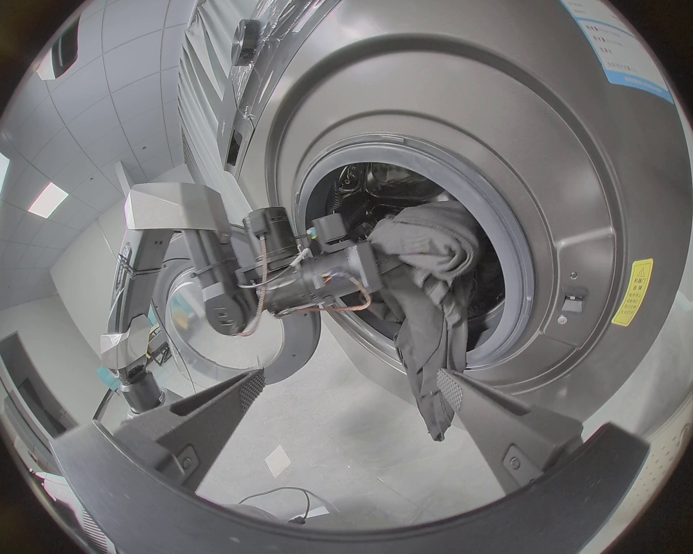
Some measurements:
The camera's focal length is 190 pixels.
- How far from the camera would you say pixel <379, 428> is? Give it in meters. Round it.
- It's about 0.45 m away.
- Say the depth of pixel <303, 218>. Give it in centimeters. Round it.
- 26 cm.
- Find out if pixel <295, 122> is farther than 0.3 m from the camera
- No
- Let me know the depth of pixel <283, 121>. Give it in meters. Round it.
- Its depth is about 0.16 m.
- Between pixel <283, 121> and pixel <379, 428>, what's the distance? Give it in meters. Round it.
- About 0.70 m, straight-line.
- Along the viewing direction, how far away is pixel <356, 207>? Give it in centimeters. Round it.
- The camera is 50 cm from pixel <356, 207>.
